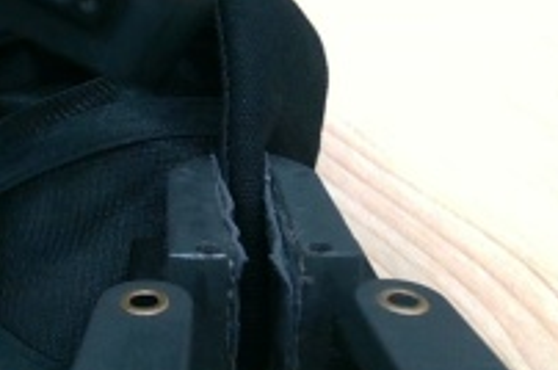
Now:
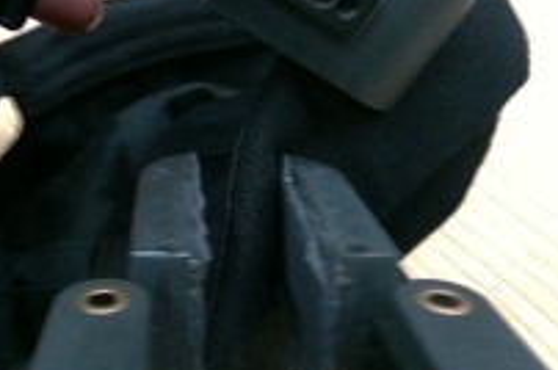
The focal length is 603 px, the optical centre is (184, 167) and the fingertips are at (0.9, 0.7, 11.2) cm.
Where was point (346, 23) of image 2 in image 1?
[88, 12]
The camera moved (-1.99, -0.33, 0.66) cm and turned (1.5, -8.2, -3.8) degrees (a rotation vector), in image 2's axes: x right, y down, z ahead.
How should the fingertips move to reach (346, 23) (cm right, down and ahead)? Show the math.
In image 1: (88, 12)
Lens distortion: small
With the camera's turn undone = (88, 12) rotated by (-1.5, 8.2, 3.8) degrees = (185, 27)
Shift in x = 185 - 346 = -161 px
Pixels from centre = 185 - 184 = 1 px
Depth = (focal length × move right - pixels from centre × move ahead) / shift = (603 × (-1.99) - 1 × 0.66) / (-161) = (-1199.97 - 0.66) / (-161) = -1200.63 / (-161) = 7.5 cm
Right of the camera = (x - centre x) × depth / focal length = (346 - 184) × 7.5 / 603 = 2.0 cm
Down from the camera = (y - centre y) × depth / focal length = (23 - 167) × 7.5 / 603 = -1.8 cm
From the fingertips = (right, down, depth) - fingertips = (2.0, -1.8, 7.5) - (0.9, 0.7, 11.2) = (1.1, -2.5, -3.7) cm
If I closed now, would that point be between the fingertips? no
